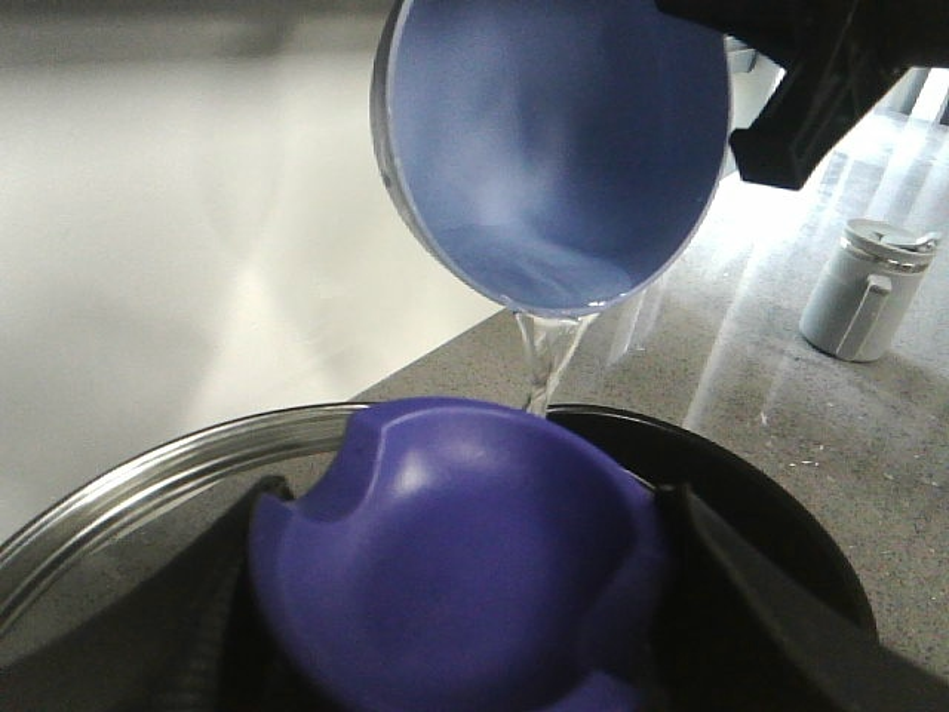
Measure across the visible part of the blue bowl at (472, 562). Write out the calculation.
Physical size: about 5.2 cm
Edges: (249, 555), (668, 555)
Apparent size = 668 - 249 = 419 px
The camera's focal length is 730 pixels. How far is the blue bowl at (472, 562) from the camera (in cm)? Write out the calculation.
Depth = focal length * physical size / apparent size = 730 * 5.2 / 419 = 9.1 cm
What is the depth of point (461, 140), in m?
0.311
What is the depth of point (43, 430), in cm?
35.1
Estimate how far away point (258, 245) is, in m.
0.406
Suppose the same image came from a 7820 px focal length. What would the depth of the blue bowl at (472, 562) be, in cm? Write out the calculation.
Depth = focal length * physical size / apparent size = 7820 * 5.2 / 419 = 97.1 cm
